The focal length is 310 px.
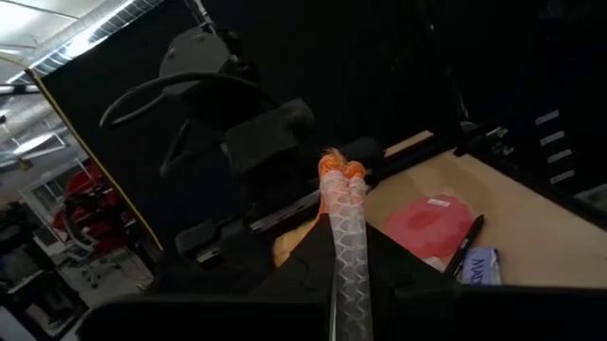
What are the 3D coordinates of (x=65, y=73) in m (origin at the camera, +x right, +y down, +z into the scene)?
(-1.105, -0.462, 1.400)

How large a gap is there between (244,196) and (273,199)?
0.024 meters

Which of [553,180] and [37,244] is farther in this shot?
[37,244]

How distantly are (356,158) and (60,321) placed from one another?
141.89 inches

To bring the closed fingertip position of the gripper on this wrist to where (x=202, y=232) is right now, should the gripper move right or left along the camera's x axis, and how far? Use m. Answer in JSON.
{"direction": "left", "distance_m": 0.089}

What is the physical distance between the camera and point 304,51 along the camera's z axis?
1180 mm

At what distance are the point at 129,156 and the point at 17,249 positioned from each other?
217.3 centimetres

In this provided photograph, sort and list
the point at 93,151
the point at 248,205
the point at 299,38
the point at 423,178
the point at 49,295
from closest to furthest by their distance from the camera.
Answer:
the point at 248,205
the point at 423,178
the point at 299,38
the point at 93,151
the point at 49,295

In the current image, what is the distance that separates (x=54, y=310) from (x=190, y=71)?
11.671ft

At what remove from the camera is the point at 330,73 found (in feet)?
3.898

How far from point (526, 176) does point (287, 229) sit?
0.396 m

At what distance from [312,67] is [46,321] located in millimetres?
3246

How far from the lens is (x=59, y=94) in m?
1.425

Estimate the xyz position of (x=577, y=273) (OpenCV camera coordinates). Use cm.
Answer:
(25.5, 9.4, 28.5)

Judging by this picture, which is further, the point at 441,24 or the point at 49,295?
the point at 49,295

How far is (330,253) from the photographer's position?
0.073 meters

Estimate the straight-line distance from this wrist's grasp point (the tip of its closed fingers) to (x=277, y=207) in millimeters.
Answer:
152

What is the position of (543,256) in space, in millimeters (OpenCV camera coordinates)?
(249, 87, 317)

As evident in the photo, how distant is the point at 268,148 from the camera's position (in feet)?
0.701

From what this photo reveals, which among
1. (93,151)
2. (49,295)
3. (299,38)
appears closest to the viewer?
(299,38)

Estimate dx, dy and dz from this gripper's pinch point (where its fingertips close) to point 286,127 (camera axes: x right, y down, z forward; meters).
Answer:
(-0.023, -0.052, 0.110)

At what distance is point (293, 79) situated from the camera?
1.202m

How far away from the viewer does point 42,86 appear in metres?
1.428

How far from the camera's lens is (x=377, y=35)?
114.6cm

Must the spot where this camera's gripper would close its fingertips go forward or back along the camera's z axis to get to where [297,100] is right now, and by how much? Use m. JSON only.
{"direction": "forward", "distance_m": 0.127}

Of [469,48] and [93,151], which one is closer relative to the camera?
[469,48]

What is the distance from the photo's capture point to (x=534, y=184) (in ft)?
1.398
